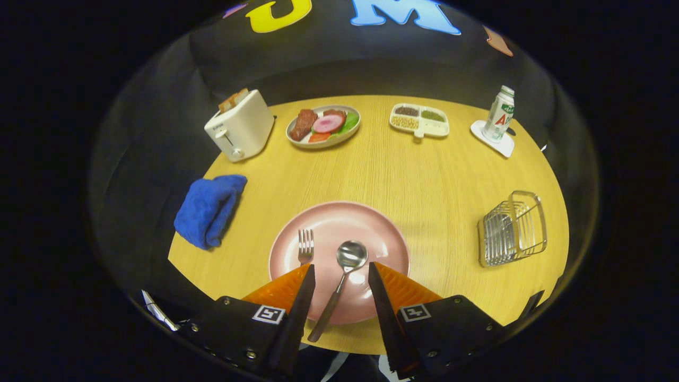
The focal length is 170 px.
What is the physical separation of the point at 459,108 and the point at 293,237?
25.31 inches

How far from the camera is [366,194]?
27.4 centimetres

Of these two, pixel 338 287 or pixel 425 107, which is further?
pixel 425 107

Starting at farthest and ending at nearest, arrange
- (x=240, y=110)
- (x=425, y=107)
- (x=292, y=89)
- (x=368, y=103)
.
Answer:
(x=292, y=89), (x=368, y=103), (x=425, y=107), (x=240, y=110)

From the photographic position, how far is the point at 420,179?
276mm

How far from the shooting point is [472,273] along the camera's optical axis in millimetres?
170

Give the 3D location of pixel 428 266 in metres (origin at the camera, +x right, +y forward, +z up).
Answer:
(0.112, 0.194, -0.103)

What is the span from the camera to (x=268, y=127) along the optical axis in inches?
16.36

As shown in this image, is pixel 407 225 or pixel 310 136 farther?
pixel 310 136

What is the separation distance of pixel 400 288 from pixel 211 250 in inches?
13.47

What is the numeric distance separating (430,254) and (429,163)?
0.634ft

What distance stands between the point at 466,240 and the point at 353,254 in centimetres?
16.7

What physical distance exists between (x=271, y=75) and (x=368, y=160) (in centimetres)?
57.4

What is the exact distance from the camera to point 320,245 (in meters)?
0.23

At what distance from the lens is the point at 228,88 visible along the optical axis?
497mm

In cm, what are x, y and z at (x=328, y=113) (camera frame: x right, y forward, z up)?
(-4.3, 41.4, 25.9)

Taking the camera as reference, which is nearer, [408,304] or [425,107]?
[408,304]

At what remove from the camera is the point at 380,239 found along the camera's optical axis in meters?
0.22

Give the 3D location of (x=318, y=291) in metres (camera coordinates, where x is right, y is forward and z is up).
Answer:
(-0.034, 0.194, -0.138)

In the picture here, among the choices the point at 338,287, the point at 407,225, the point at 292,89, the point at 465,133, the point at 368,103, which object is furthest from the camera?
the point at 292,89

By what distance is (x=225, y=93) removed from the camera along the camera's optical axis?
522 millimetres

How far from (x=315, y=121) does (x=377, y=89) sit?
0.953ft

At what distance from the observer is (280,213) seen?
0.914 feet
